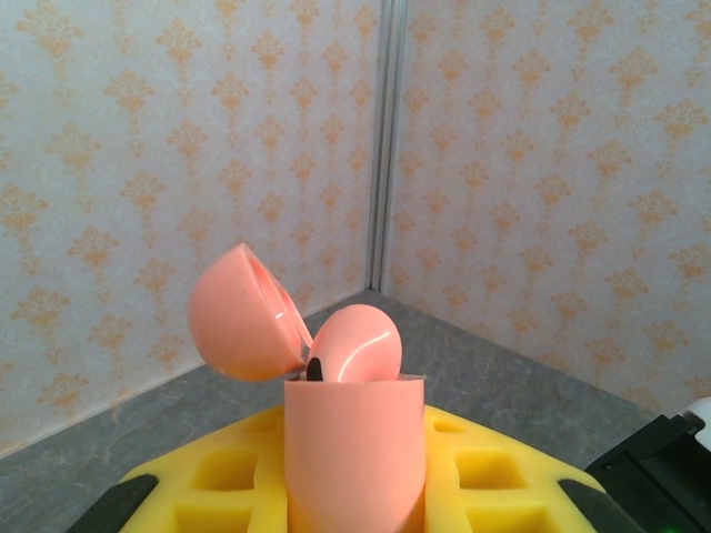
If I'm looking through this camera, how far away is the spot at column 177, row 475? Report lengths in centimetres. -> Maybe 6 cm.
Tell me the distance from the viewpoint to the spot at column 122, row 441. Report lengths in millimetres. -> I'd say 548 mm.
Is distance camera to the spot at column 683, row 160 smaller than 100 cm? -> Yes
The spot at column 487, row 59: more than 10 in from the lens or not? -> Yes
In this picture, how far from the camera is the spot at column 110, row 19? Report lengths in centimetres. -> About 49 cm from the camera.
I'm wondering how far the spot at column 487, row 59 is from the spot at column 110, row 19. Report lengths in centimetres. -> Best guess: 56 cm.
